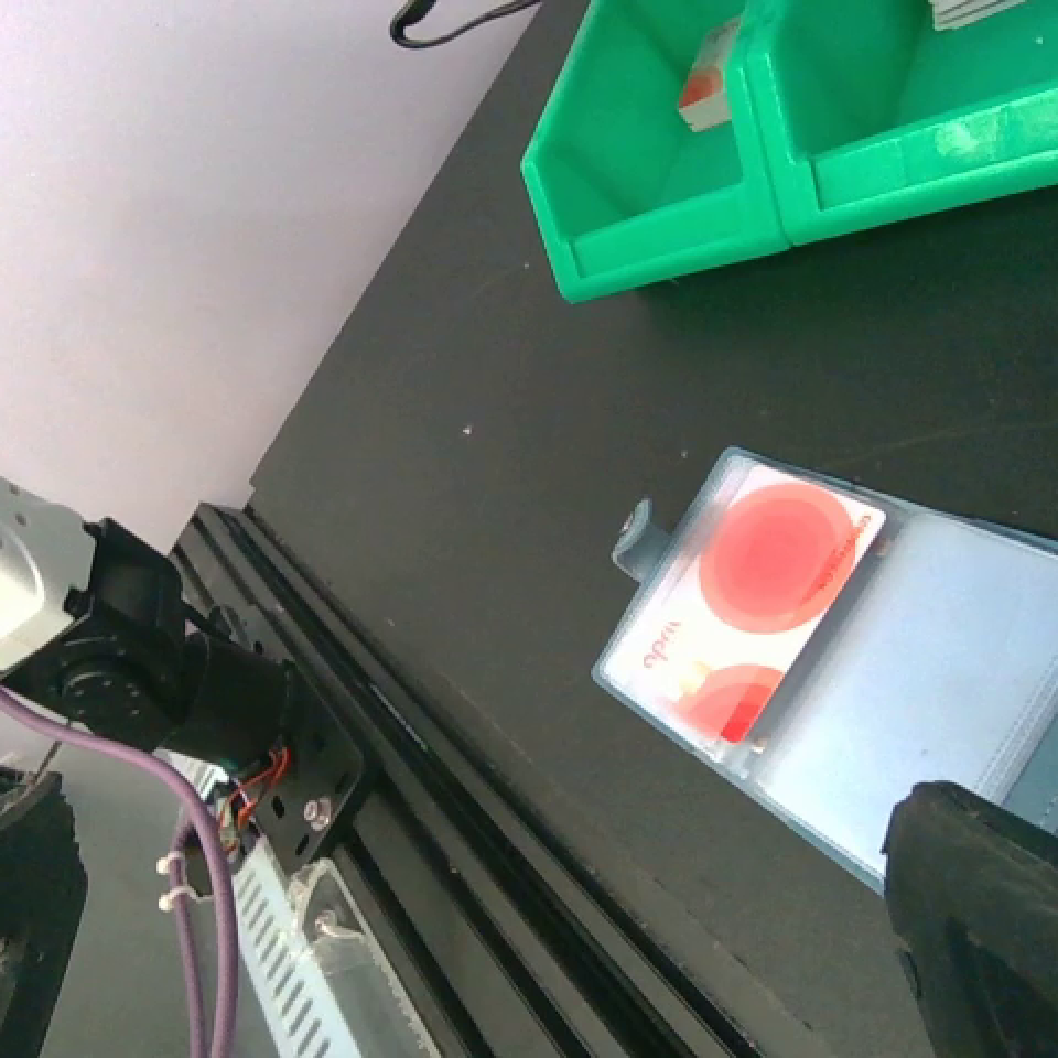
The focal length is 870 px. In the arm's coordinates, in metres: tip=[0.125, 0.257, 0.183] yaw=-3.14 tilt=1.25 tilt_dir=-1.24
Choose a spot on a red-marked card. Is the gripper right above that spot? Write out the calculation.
Red-marked card: pixel (728, 618)
Going straight down, the gripper lands at: (1025, 1022)
Offset right in the image ~ -0.044 m
Offset up in the image ~ 0.121 m
Image right, in the arm's axes = (cos(yaw), sin(yaw)) = (cos(-3.14), sin(-3.14)) = (-1.000, -0.002)
Image up, in the arm's axes = (-sin(yaw), cos(yaw)) = (0.002, -1.000)
Move = offset right * image right + offset up * image up = -0.044 * (-1.000, -0.002) + 0.121 * (0.002, -1.000) = (0.044, -0.121) m
Goal = tip + move = (0.125, 0.257) + (0.044, -0.121) = (0.169, 0.136) m
Length of the move = sqrt(0.044**2 + (-0.121)**2) = 0.129 m
Lined up (within 0.02 m)? 0.129 >= 0.02, so no
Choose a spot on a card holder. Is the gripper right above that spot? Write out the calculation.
Card holder: pixel (975, 655)
Going straight down, the gripper lands at: (1025, 1022)
Offset right in the image ~ 0.021 m (measured in the arm's xy plane; from this camera angle, the point appears left of the landing spot)
Offset up in the image ~ 0.082 m
Image right, in the arm's axes = (cos(yaw), sin(yaw)) = (cos(-3.14), sin(-3.14)) = (-1.000, -0.002)
Image up, in the arm's axes = (-sin(yaw), cos(yaw)) = (0.002, -1.000)
Move = offset right * image right + offset up * image up = 0.021 * (-1.000, -0.002) + 0.082 * (0.002, -1.000) = (-0.021, -0.082) m
Goal = tip + move = (0.125, 0.257) + (-0.021, -0.082) = (0.104, 0.175) m
Length of the move = sqrt((-0.021)**2 + (-0.082)**2) = 0.085 m
Lined up (within 0.02 m)? 0.085 >= 0.02, so no
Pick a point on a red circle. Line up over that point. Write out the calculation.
Red circle: pixel (779, 563)
Going straight down, the gripper lands at: (1025, 1022)
Offset right in the image ~ -0.023 m
Offset up in the image ~ 0.132 m
Image right, in the arm's axes = (cos(yaw), sin(yaw)) = (cos(-3.14), sin(-3.14)) = (-1.000, -0.002)
Image up, in the arm's axes = (-sin(yaw), cos(yaw)) = (0.002, -1.000)
Move = offset right * image right + offset up * image up = -0.023 * (-1.000, -0.002) + 0.132 * (0.002, -1.000) = (0.023, -0.132) m
Goal = tip + move = (0.125, 0.257) + (0.023, -0.132) = (0.148, 0.125) m
Length of the move = sqrt(0.023**2 + (-0.132)**2) = 0.134 m
Already lined up (within 0.02 m)? 0.134 >= 0.02, so no
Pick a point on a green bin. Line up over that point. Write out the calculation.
Green bin: pixel (704, 214)
Going straight down, the gripper lands at: (1025, 1022)
Offset right in the image ~ -0.004 m
Offset up in the image ~ 0.275 m
Image right, in the arm's axes = (cos(yaw), sin(yaw)) = (cos(-3.14), sin(-3.14)) = (-1.000, -0.002)
Image up, in the arm's axes = (-sin(yaw), cos(yaw)) = (0.002, -1.000)
Move = offset right * image right + offset up * image up = -0.004 * (-1.000, -0.002) + 0.275 * (0.002, -1.000) = (0.005, -0.275) m
Goal = tip + move = (0.125, 0.257) + (0.005, -0.275) = (0.130, -0.018) m
Length of the move = sqrt(0.005**2 + (-0.275)**2) = 0.275 m
Already lined up (within 0.02 m)? 0.275 >= 0.02, so no
